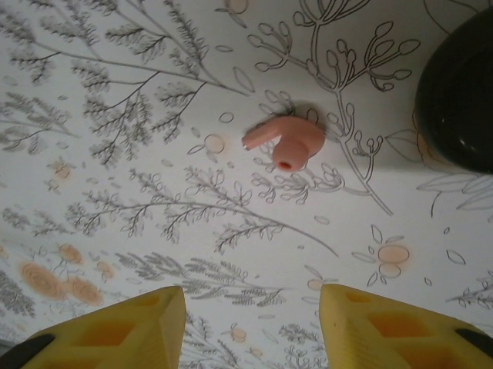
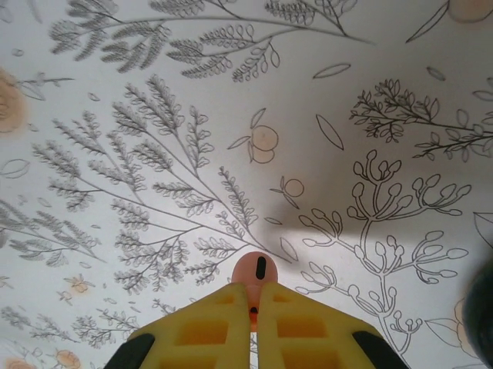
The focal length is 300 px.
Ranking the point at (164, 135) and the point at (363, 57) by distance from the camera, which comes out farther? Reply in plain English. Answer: The point at (164, 135) is the more distant one.
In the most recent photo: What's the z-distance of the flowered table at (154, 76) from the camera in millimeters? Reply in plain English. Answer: 106 mm, roughly.
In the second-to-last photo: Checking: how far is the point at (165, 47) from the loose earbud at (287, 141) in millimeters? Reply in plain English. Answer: Roughly 61 mm.
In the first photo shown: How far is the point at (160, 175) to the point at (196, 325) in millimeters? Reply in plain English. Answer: The distance is about 116 mm.
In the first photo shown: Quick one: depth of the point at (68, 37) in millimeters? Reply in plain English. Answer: It's about 126 mm away.
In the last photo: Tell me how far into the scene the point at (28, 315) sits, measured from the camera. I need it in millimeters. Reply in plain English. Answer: Roughly 185 mm.
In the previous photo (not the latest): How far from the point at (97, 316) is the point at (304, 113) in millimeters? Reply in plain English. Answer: About 93 mm apart.
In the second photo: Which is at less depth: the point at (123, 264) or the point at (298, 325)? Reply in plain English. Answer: The point at (298, 325) is nearer the lens.
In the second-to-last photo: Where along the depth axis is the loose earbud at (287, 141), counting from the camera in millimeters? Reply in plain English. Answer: Approximately 106 mm.
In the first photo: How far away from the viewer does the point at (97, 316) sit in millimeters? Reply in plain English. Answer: It's 71 mm away.
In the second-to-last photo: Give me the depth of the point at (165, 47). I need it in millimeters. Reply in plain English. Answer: I'd estimate 117 mm.
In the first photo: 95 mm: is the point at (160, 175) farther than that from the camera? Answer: yes
